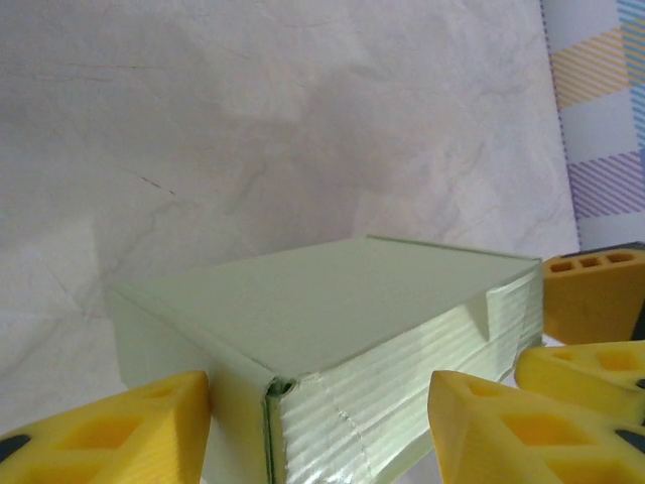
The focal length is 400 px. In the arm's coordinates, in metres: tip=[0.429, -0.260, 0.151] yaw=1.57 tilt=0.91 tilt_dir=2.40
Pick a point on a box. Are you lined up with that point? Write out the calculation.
Box: at (333, 323)
Where the gripper would land, going straight down: (320, 393)
Offset right in the image ≈ 0.012 m
Offset up in the image ≈ 0.016 m
Image right, in the arm's axes = (cos(yaw), sin(yaw)) = (cos(1.57), sin(1.57)) = (0.001, 1.000)
Image up, in the arm's axes = (-sin(yaw), cos(yaw)) = (-1.000, 0.001)
Move = offset right × image right + offset up × image up = 0.012 × (0.001, 1.000) + 0.016 × (-1.000, 0.001) = (-0.016, 0.012) m
Target = tip + move = (0.429, -0.260) + (-0.016, 0.012) = (0.413, -0.248) m
Length of the move = √((-0.016)² + 0.012²) = 0.02000 m
Lined up (within 0.02 m)? 0.02000 ≥ 0.02, so no
